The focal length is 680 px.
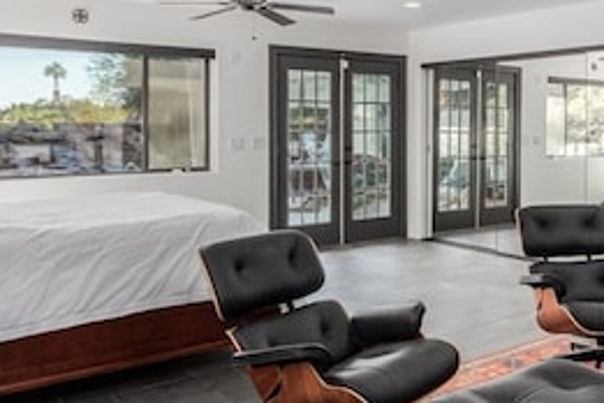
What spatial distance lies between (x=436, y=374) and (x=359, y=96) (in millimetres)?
5672

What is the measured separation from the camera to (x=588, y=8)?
19.0 ft

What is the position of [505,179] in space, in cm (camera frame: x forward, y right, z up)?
(797, 247, 26)

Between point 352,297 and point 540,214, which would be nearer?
point 540,214

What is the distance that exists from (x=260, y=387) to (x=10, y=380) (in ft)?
5.21

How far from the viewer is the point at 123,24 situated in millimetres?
6669

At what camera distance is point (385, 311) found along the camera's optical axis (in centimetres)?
315

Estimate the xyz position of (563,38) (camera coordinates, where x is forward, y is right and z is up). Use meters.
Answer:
(6.12, 2.51, 1.57)

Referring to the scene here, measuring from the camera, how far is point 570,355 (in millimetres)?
3827

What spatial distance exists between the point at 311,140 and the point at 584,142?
3.41 meters

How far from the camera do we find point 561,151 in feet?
25.8

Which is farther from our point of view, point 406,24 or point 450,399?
point 406,24

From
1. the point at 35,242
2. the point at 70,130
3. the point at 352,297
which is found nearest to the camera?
the point at 35,242

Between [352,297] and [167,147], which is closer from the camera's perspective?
[352,297]

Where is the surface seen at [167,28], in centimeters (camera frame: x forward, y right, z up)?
(685, -123, 167)

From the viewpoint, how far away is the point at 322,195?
26.1 feet

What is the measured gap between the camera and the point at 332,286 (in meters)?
6.01

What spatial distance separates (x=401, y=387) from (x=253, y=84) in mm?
5230

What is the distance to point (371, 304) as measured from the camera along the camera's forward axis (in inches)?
211

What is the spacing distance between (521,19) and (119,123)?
4.06 metres

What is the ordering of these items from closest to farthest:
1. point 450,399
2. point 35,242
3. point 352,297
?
point 450,399 → point 35,242 → point 352,297

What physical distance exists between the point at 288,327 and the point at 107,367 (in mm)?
1418

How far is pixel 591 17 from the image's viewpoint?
5775 mm
